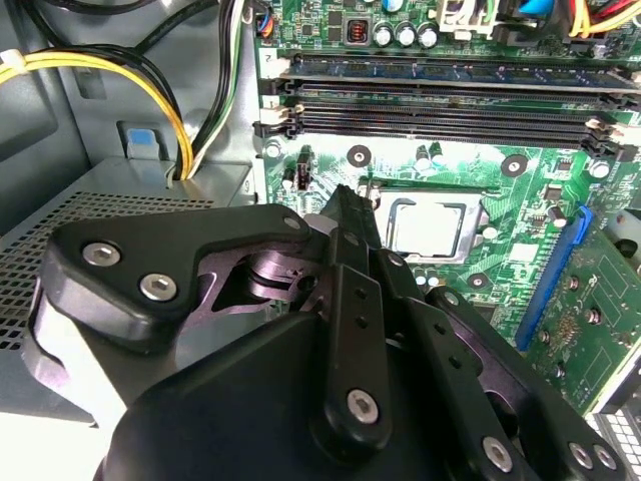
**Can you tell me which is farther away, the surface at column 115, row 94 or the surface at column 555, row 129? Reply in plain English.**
I think the surface at column 115, row 94.

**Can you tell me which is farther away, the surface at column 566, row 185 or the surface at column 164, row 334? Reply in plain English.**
I think the surface at column 566, row 185.

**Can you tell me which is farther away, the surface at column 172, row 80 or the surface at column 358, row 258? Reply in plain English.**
I think the surface at column 172, row 80.

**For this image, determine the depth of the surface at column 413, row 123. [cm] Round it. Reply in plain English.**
About 18 centimeters.

